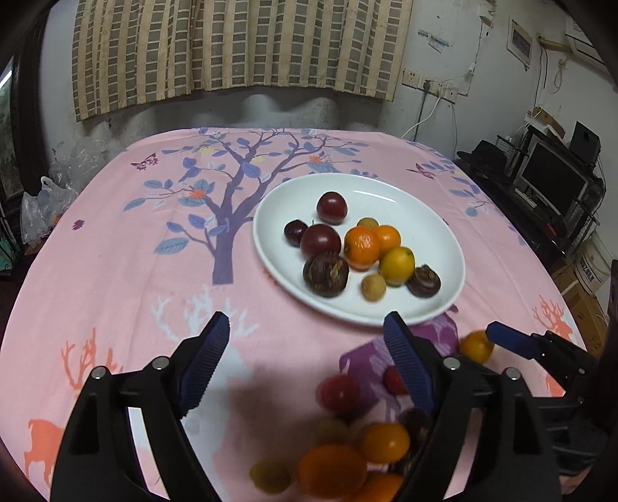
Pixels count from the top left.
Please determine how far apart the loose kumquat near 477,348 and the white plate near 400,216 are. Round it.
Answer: About 9 inches
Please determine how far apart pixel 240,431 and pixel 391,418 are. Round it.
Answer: About 5 inches
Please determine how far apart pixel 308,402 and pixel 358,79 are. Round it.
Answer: About 37 inches
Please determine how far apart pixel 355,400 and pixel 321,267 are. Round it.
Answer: About 5 inches
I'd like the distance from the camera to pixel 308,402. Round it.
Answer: About 6 inches
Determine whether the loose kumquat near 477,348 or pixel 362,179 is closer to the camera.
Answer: The loose kumquat near 477,348
